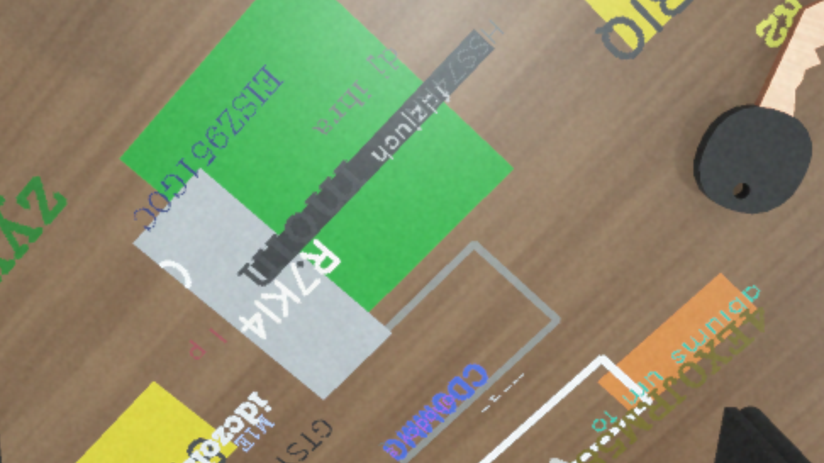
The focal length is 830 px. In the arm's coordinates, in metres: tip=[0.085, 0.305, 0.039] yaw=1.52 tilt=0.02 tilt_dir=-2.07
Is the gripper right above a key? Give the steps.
Key: pixel (765, 128)
Going straight down, the gripper lands at: (351, 261)
Offset right in the picture ≈ 0.095 m
Offset up in the picture ≈ 0.036 m
Picture right, in the arm's axes = (cos(yaw), sin(yaw)) = (cos(1.52), sin(1.52)) = (0.051, 0.999)
Picture up, in the arm's axes = (-sin(yaw), cos(yaw)) = (-0.999, 0.051)
Move = offset right × picture right + offset up × picture up = 0.095 × (0.051, 0.999) + 0.036 × (-0.999, 0.051) = (-0.031, 0.097) m
Goal = tip + move = (0.085, 0.305) + (-0.031, 0.097) = (0.054, 0.402) m
Length of the move = √((-0.031)² + 0.097²) = 0.102 m
Lined up (within 0.02 m)? 0.102 ≥ 0.02, so no
